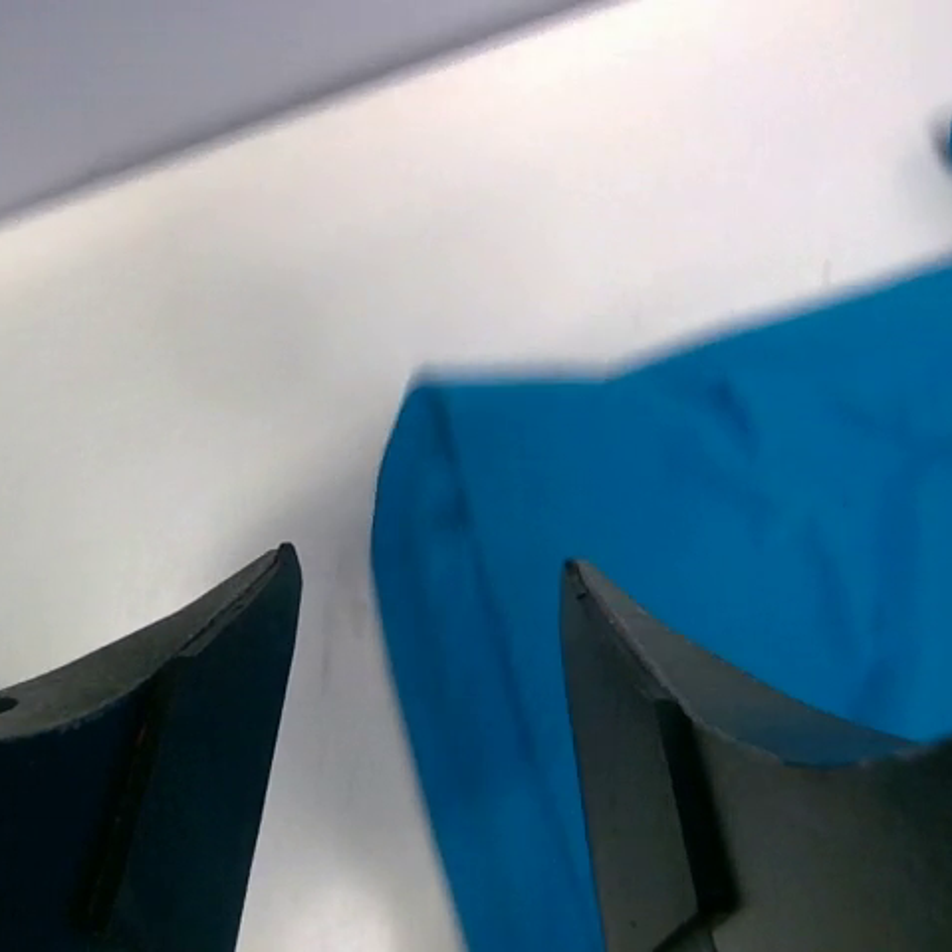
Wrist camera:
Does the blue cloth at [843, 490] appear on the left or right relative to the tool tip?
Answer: Right.
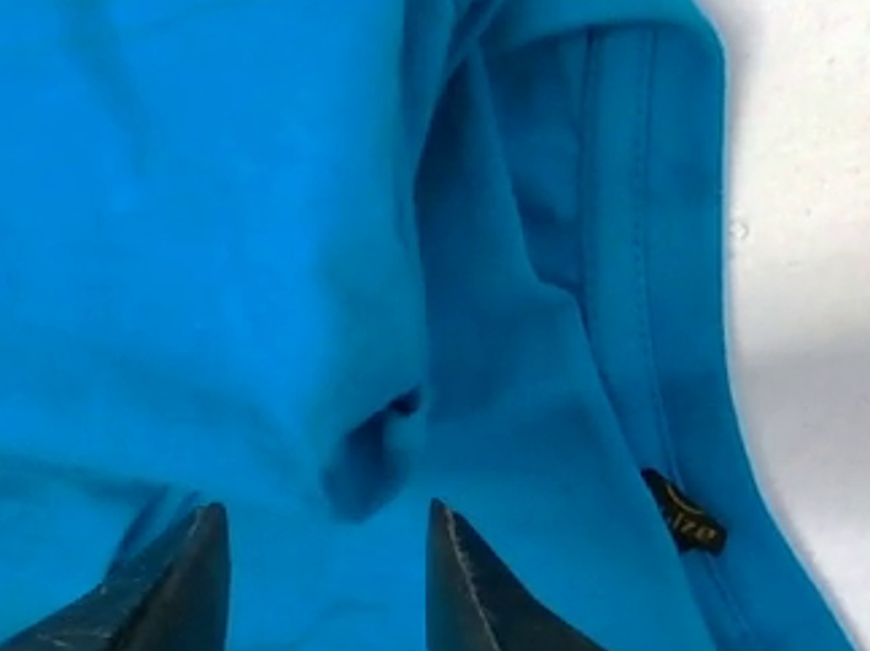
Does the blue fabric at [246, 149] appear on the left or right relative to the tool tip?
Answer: Left.
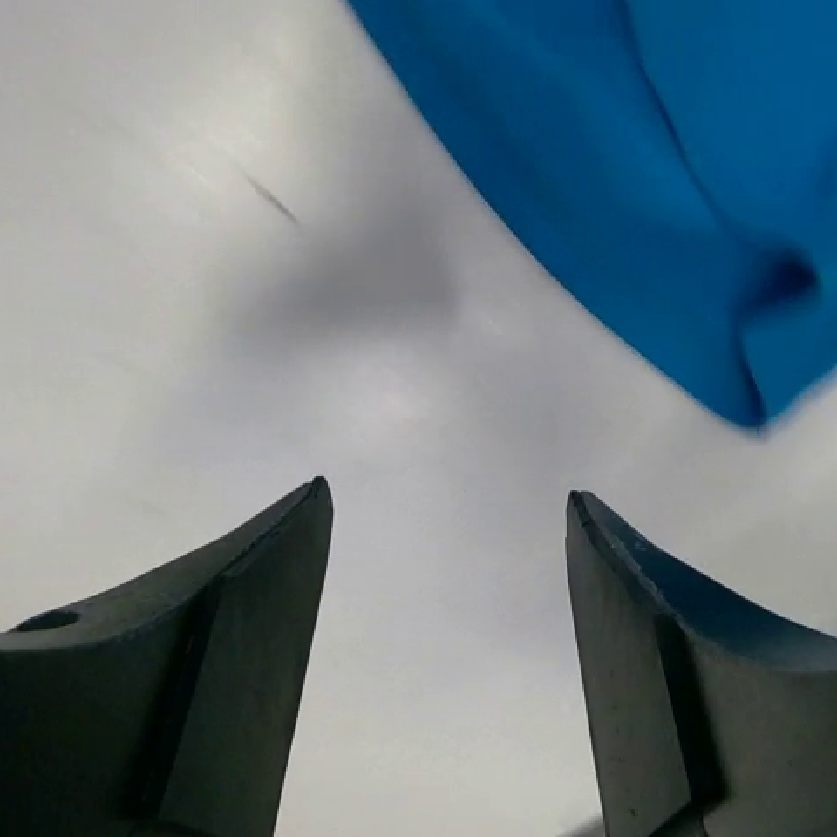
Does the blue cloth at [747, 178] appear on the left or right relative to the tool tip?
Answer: Right.
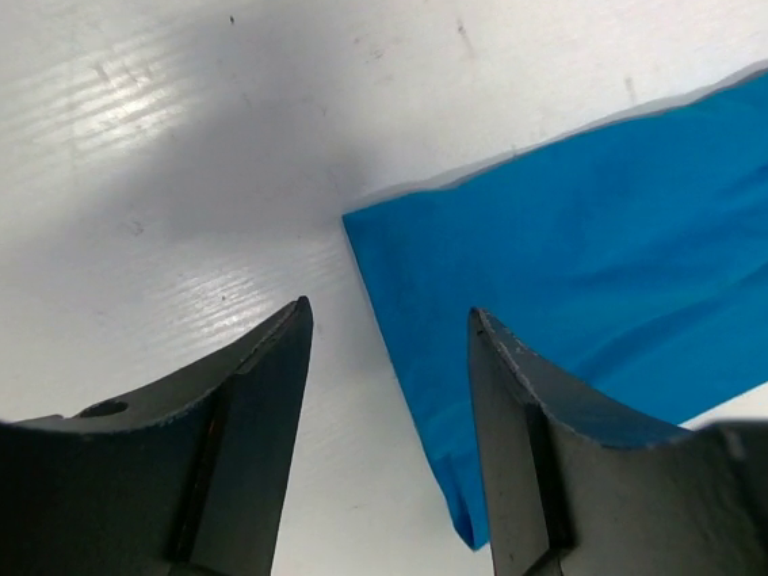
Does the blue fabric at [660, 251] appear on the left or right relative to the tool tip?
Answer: Right.
